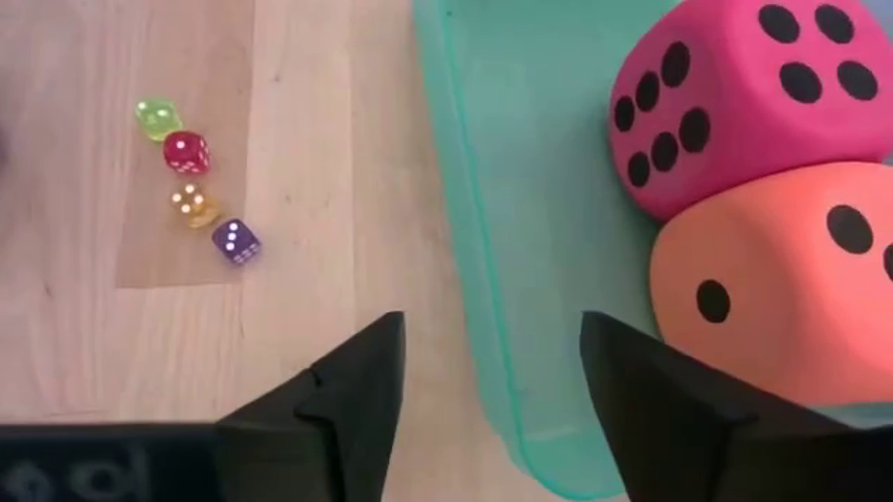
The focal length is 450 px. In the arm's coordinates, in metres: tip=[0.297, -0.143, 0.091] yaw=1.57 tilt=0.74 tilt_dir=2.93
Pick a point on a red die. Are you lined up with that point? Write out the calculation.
Red die: pixel (738, 96)
Where the gripper would land if it went straight down: (433, 372)
Offset right in the picture ~ 0.094 m
Offset up in the picture ~ 0.087 m
Picture right, in the arm's axes = (cos(yaw), sin(yaw)) = (cos(1.57), sin(1.57)) = (0.001, 1.000)
Picture up, in the arm's axes = (-sin(yaw), cos(yaw)) = (-1.000, 0.001)
Move = offset right * picture right + offset up * picture up = 0.094 * (0.001, 1.000) + 0.087 * (-1.000, 0.001) = (-0.087, 0.094) m
Goal = tip + move = (0.297, -0.143) + (-0.087, 0.094) = (0.210, -0.049) m
Distance to move = sqrt((-0.087)**2 + 0.094**2) = 0.128 m
Lined up (within 0.02 m)? 0.128 >= 0.02, so no
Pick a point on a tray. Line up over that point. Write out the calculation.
Tray: pixel (480, 222)
Where the gripper would land if it went straight down: (433, 372)
Offset right in the picture ~ 0.021 m
Offset up in the picture ~ 0.070 m
Picture right, in the arm's axes = (cos(yaw), sin(yaw)) = (cos(1.57), sin(1.57)) = (0.001, 1.000)
Picture up, in the arm's axes = (-sin(yaw), cos(yaw)) = (-1.000, 0.001)
Move = offset right * picture right + offset up * picture up = 0.021 * (0.001, 1.000) + 0.070 * (-1.000, 0.001) = (-0.070, 0.021) m
Goal = tip + move = (0.297, -0.143) + (-0.070, 0.021) = (0.227, -0.122) m
Distance to move = sqrt((-0.070)**2 + 0.021**2) = 0.073 m
Already lined up (within 0.02 m)? 0.073 >= 0.02, so no
